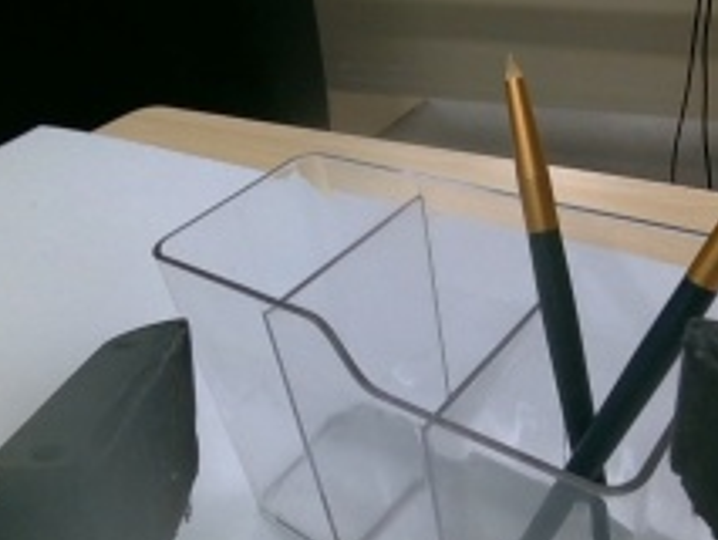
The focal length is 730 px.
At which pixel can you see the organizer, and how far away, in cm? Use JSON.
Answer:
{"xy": [369, 406], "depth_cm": 15.2}

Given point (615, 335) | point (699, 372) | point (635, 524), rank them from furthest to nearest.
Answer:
1. point (615, 335)
2. point (635, 524)
3. point (699, 372)

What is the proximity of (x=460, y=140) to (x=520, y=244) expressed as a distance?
193.6cm

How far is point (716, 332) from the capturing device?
0.093 m

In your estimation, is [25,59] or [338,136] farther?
[25,59]

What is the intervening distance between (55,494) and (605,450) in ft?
0.417

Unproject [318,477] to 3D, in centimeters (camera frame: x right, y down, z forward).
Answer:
(-1.1, 5.5, 19.0)

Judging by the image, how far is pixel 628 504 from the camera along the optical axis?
0.119 metres

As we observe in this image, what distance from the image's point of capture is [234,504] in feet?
0.790

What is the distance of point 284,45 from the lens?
1362 mm

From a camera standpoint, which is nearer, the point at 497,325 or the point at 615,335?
the point at 615,335

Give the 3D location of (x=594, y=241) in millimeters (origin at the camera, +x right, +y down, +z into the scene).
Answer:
(54, -6, 167)

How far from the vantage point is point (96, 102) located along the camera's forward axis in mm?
1098

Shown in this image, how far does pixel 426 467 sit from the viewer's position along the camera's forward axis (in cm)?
15.0

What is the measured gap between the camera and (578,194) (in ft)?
1.352

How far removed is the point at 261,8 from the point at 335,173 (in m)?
1.177

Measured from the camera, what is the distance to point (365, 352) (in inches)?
7.79

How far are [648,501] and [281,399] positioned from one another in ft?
0.294
